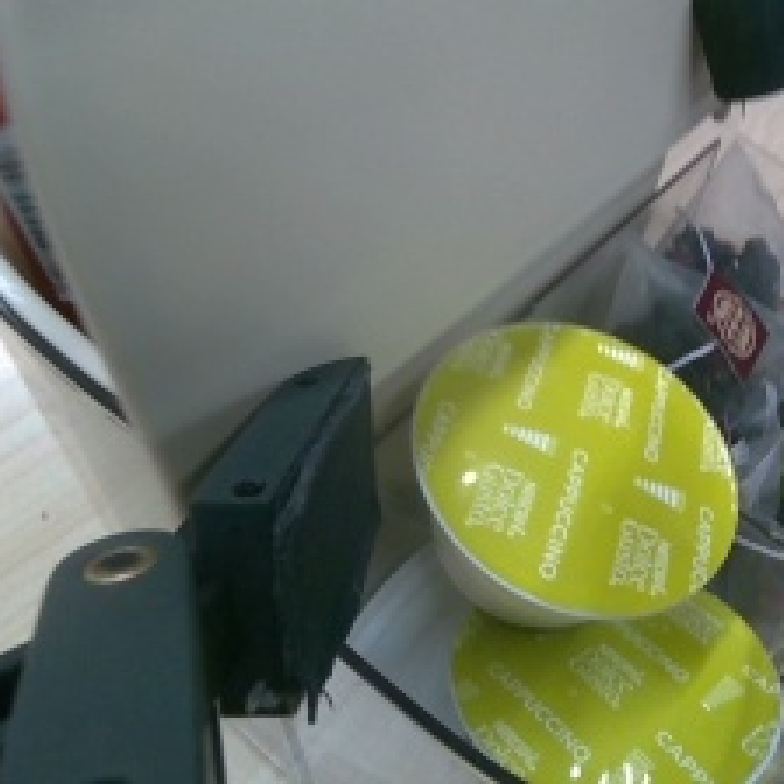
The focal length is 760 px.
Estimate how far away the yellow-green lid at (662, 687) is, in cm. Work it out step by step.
True size ≈ 5.3 cm
Opposite edges: (453, 687), (778, 687)
Apparent size = 778 − 453 = 325 px
Distance = focal length × true size ÷ apparent size = 760 × 5.3 ÷ 325 = 12.4 cm
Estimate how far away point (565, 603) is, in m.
0.105
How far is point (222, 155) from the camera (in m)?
0.077
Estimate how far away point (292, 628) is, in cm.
6.6
